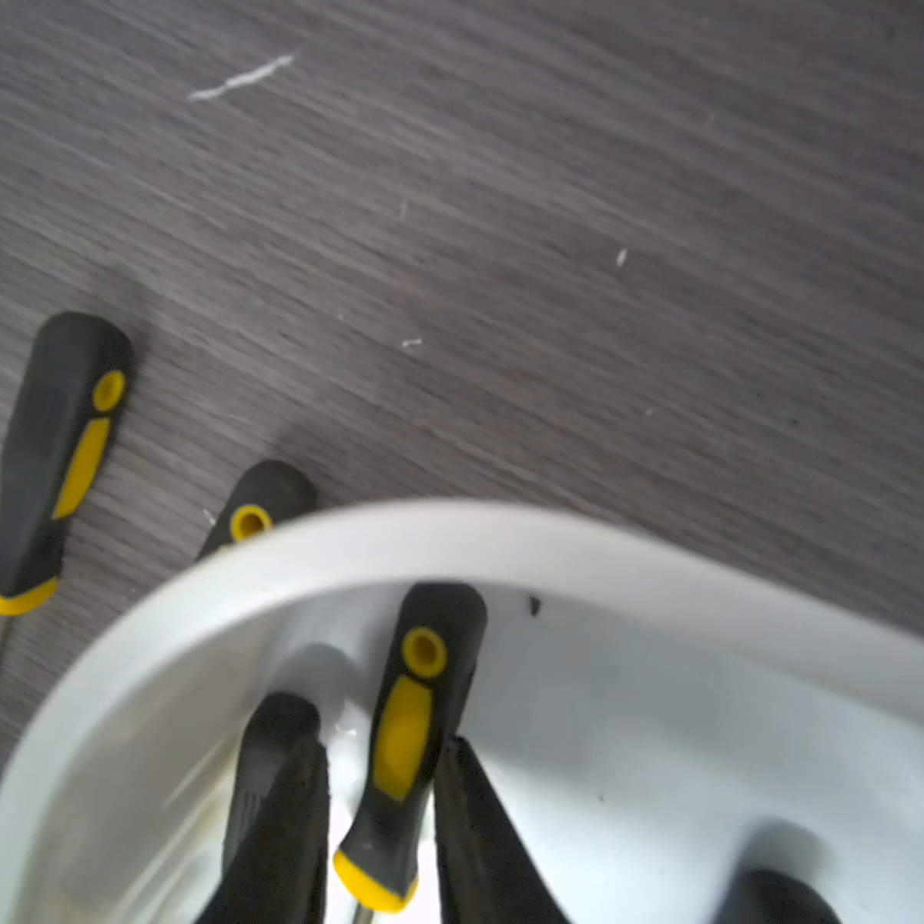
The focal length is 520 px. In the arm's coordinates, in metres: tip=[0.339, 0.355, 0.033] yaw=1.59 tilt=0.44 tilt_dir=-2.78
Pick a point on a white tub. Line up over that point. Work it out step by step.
White tub: at (703, 726)
Spot straight below the gripper: (394, 760)
Gap right in the picture ~ 0.059 m
Gap up in the picture ~ 0.002 m
Picture right, in the arm's axes = (cos(yaw), sin(yaw)) = (cos(1.59), sin(1.59)) = (-0.019, 1.000)
Picture up, in the arm's axes = (-sin(yaw), cos(yaw)) = (-1.000, -0.019)
Move = gap right * picture right + gap up * picture up = 0.059 * (-0.019, 1.000) + 0.002 * (-1.000, -0.019) = (-0.003, 0.059) m
Target = tip + move = (0.339, 0.355) + (-0.003, 0.059) = (0.336, 0.414) m
Length of the move = sqrt((-0.003)**2 + 0.059**2) = 0.059 m
Lined up to begin with (within 0.02 m)? 0.059 >= 0.02, so no
